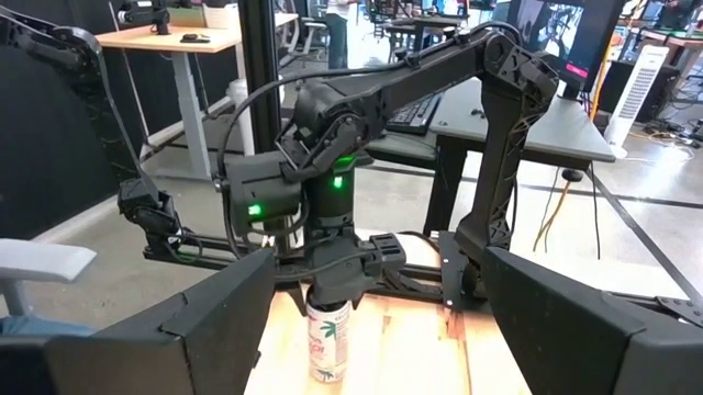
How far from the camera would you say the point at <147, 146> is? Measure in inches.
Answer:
Depth: 115.7 in.
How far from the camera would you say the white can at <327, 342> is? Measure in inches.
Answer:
Depth: 17.9 in.
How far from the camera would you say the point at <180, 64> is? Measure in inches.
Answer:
Depth: 84.1 in.
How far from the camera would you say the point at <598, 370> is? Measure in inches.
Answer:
Depth: 2.5 in.
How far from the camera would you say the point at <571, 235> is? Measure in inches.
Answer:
Depth: 86.2 in.
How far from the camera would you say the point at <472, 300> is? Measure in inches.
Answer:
Depth: 24.4 in.
